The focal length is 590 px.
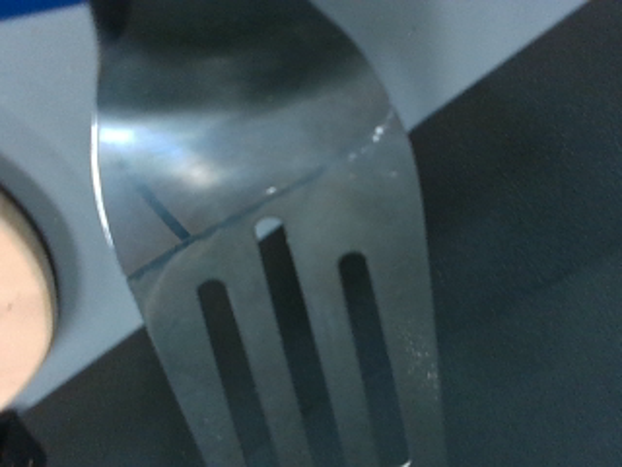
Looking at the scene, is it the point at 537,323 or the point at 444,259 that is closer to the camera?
the point at 537,323

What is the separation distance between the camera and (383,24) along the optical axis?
0.466ft

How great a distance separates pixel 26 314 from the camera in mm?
152

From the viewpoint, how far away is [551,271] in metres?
0.291

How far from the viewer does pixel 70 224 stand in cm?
15.8

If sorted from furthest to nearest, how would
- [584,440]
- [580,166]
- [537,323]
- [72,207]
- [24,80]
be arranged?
[580,166] → [537,323] → [584,440] → [72,207] → [24,80]

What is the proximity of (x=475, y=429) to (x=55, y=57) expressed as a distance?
0.218 meters

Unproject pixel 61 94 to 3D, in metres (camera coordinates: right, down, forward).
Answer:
(-0.059, -0.031, 0.137)

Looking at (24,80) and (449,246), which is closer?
(24,80)

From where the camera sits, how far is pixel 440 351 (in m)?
0.295

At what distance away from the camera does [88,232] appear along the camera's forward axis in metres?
0.160

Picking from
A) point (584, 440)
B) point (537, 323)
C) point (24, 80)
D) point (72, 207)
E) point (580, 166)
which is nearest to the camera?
point (24, 80)

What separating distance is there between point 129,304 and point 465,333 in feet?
0.575

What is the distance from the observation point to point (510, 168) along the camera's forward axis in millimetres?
342

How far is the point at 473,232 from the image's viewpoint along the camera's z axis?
0.330 m

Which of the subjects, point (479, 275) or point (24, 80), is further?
point (479, 275)

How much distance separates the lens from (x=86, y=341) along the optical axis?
184mm

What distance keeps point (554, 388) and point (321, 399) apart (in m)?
0.117

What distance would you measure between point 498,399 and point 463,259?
0.274 ft

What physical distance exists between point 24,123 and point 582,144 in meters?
0.283

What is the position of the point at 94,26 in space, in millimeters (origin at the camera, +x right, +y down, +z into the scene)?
(-45, -41, 119)

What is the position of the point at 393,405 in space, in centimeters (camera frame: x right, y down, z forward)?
(3.6, 8.6, 29.3)

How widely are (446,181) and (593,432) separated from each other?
15.9 cm
